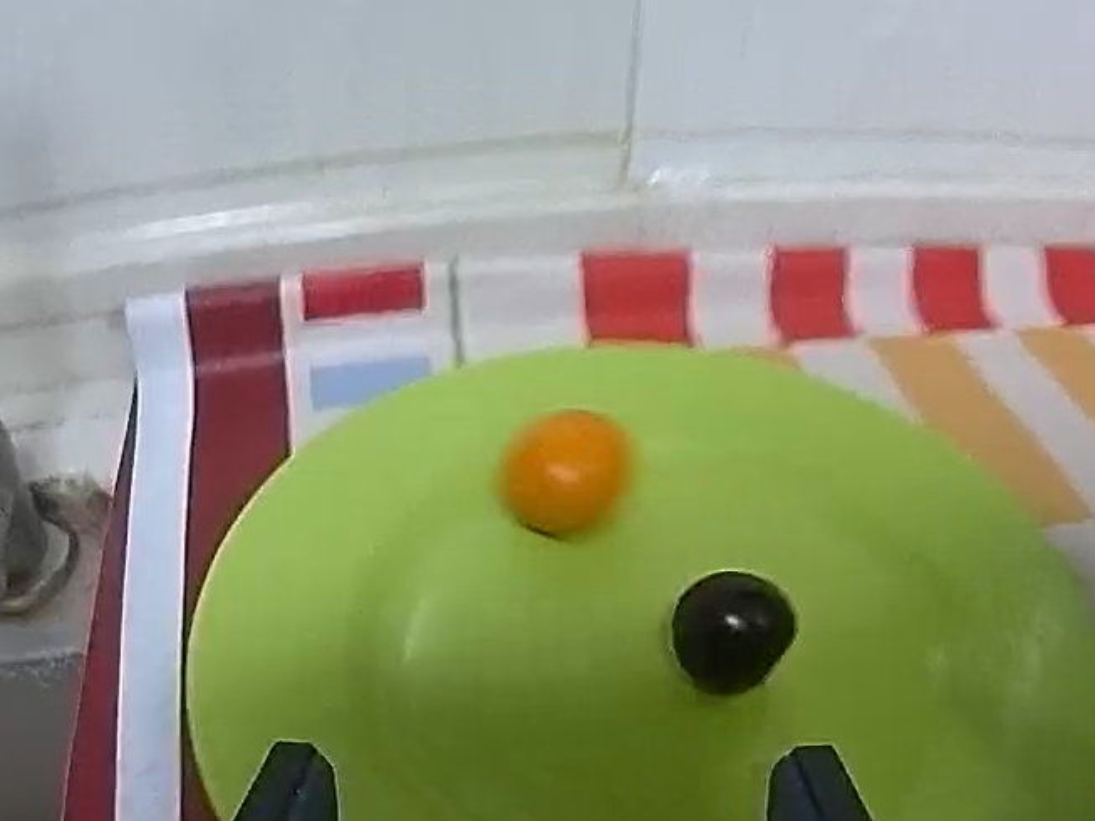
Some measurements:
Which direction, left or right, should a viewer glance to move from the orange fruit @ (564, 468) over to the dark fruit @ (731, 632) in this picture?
right
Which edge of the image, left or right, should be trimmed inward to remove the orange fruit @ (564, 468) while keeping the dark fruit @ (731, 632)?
left
